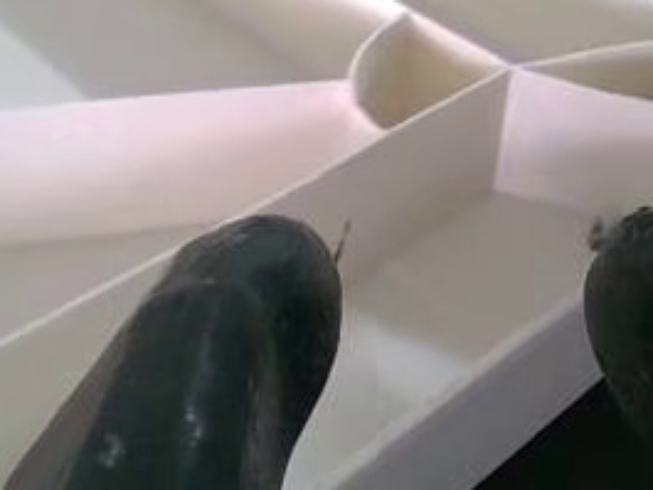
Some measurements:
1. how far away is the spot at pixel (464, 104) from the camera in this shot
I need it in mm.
198 millimeters
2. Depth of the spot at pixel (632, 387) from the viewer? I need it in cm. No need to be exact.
9 centimeters
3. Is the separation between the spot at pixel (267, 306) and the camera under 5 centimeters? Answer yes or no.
No
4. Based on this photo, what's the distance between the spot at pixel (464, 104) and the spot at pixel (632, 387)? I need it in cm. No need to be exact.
11 centimeters
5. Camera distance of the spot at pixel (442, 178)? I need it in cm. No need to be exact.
20 centimeters
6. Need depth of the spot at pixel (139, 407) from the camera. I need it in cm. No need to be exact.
7 centimeters
